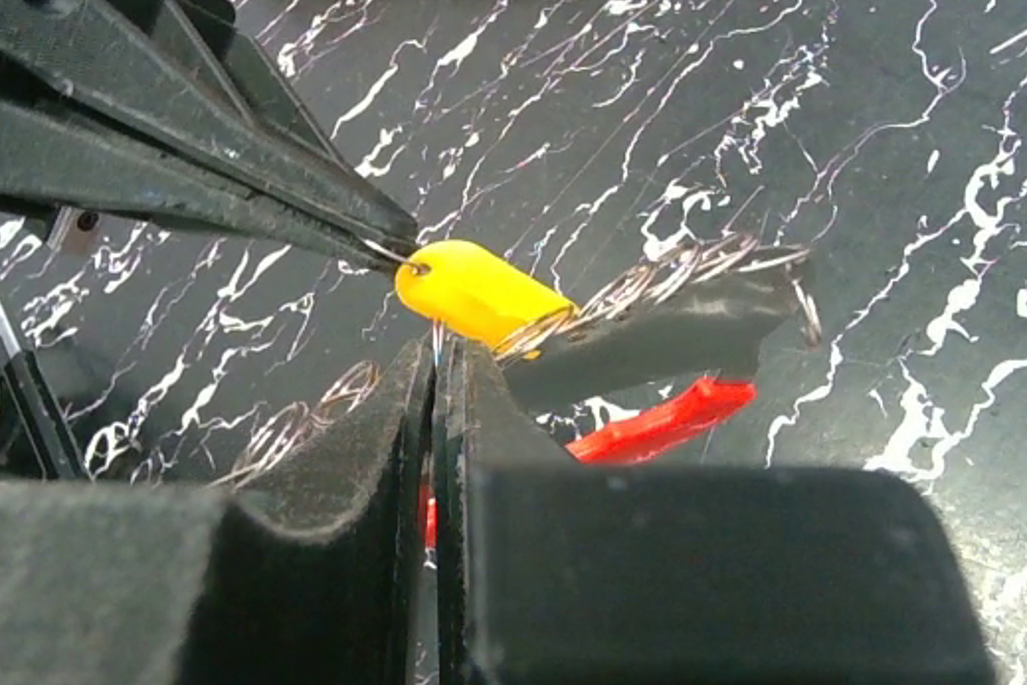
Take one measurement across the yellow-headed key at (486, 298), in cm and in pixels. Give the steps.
Actual size ≈ 3.2 cm
Opposite edges: (407, 258), (545, 328)
Apparent size = √((545 − 407)² + (328 − 258)²) = 155 px
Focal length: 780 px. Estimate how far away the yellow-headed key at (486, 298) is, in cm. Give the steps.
Depth = focal length × actual size ÷ apparent size = 780 × 3.2 ÷ 155 = 16.1 cm
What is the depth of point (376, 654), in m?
0.060
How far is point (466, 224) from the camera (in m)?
0.419
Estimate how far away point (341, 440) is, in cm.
9.2
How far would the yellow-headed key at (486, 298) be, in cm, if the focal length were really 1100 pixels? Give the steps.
Depth = focal length × actual size ÷ apparent size = 1100 × 3.2 ÷ 155 = 22.7 cm
